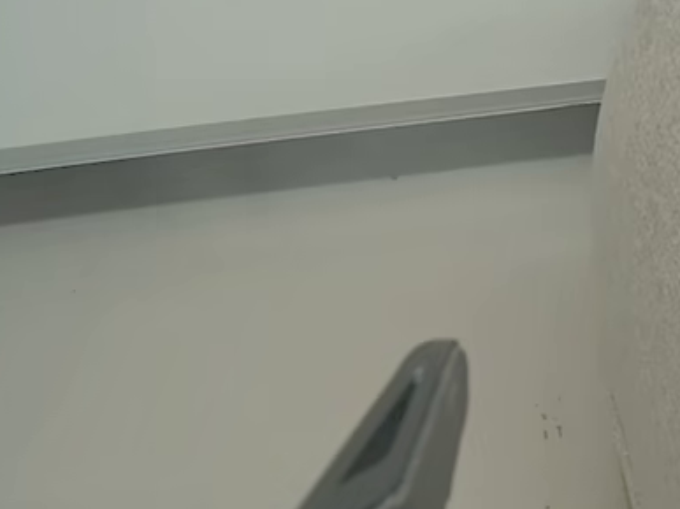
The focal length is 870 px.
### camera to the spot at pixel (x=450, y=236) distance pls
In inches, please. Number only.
25.0

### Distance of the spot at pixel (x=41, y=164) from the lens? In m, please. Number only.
0.689

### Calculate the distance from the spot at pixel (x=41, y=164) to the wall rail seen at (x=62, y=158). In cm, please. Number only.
1.5

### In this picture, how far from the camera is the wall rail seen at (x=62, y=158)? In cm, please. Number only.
68.6

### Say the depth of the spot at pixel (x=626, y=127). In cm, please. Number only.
27.7

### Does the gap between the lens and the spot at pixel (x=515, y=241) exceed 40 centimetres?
Yes

